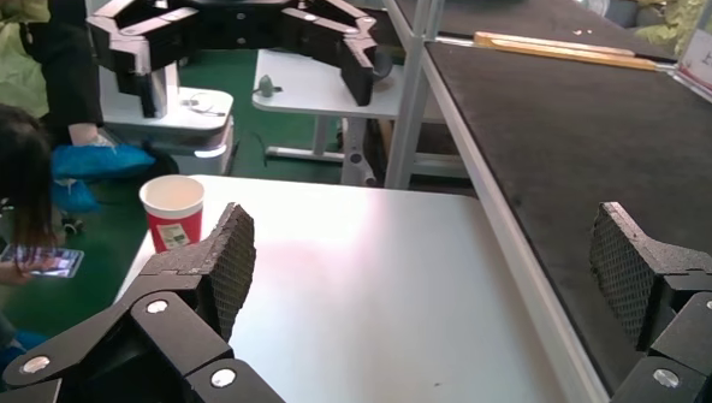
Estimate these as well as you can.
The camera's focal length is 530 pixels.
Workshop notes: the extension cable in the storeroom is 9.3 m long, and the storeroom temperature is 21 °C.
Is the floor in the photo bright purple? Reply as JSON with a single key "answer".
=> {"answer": "no"}
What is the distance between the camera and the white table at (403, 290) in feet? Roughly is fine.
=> 3 feet.
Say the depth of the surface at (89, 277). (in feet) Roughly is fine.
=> 7 feet.
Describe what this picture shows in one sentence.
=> A black two-fingered gripper is held over a white table with a red and white cup on it, beside a dark-topped surface, with another black robotic gripper and a person holding a phone in the background.
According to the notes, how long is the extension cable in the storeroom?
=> The extension cable is 9.3 m long.
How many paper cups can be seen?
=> Just one cup
